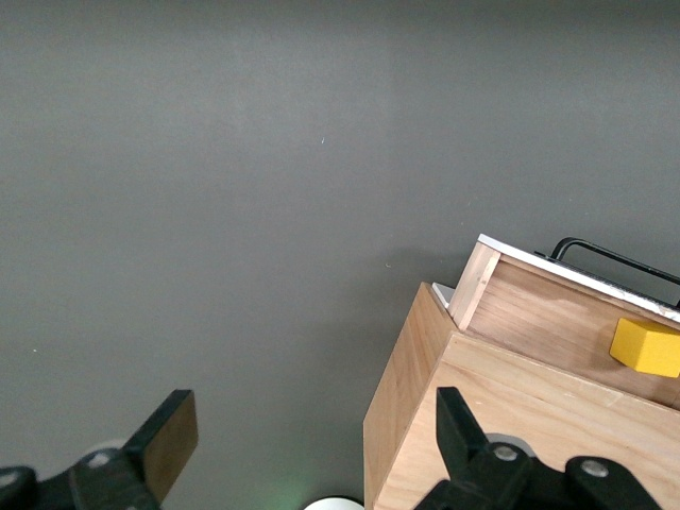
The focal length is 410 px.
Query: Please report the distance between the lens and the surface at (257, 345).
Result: approx. 65.2 centimeters
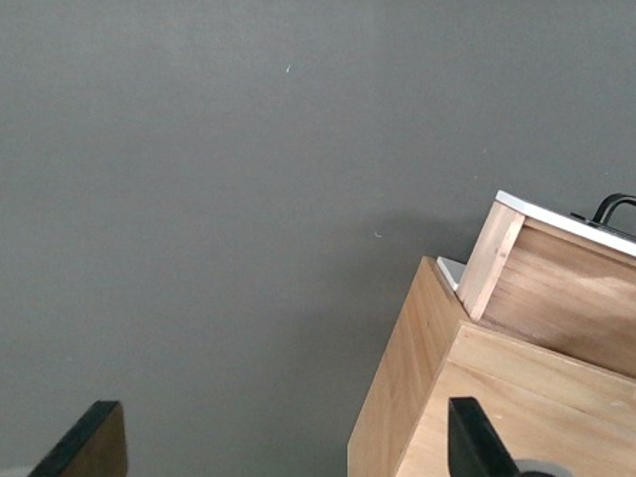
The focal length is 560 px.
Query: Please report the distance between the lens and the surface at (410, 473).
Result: approx. 45.0 centimeters
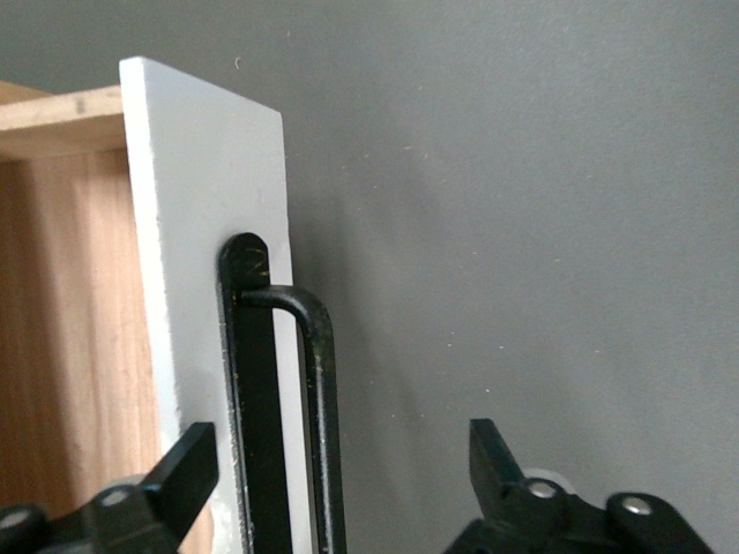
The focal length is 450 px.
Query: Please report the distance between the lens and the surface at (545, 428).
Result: approx. 29.3 centimeters
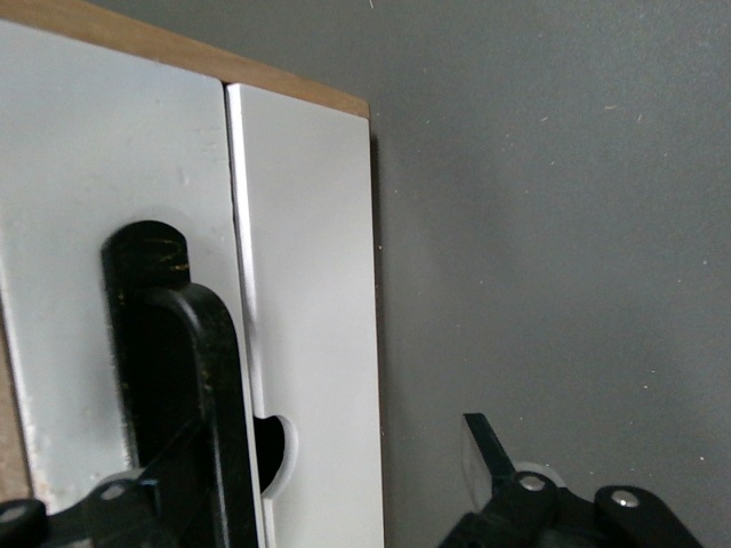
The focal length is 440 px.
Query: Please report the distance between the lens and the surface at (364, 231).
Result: approx. 25.4 centimeters
